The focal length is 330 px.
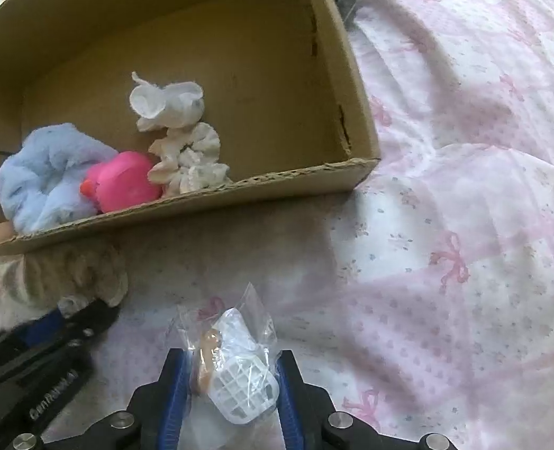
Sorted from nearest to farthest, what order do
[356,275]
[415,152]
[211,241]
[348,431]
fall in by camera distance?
[348,431] → [356,275] → [211,241] → [415,152]

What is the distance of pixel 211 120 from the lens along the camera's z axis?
0.207m

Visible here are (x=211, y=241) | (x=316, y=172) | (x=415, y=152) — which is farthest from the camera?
(x=415, y=152)

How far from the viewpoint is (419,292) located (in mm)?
142

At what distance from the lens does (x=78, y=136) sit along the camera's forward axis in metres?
0.186

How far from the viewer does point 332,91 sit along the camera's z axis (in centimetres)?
15.7

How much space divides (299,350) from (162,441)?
0.096 m

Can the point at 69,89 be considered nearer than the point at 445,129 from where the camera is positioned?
No

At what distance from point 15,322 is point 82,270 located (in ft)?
0.321

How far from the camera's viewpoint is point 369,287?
147 mm

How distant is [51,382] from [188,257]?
100 mm

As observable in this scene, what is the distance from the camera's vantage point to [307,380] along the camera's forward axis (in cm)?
14.6

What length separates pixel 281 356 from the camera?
0.347 feet

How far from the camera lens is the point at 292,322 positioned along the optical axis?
15.2 centimetres

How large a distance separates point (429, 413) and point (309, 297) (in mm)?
88

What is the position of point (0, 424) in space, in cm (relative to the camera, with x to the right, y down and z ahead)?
(-9.5, 6.6, 6.6)

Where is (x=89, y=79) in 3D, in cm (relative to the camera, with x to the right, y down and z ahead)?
(-15.2, -13.3, 22.6)

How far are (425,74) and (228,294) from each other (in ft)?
0.708

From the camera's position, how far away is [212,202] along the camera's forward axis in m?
0.138

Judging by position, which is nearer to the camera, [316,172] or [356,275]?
[316,172]

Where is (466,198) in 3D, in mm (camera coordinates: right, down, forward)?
(100, -18, 151)

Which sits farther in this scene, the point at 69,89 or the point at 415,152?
the point at 69,89

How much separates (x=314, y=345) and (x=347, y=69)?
12.2 centimetres
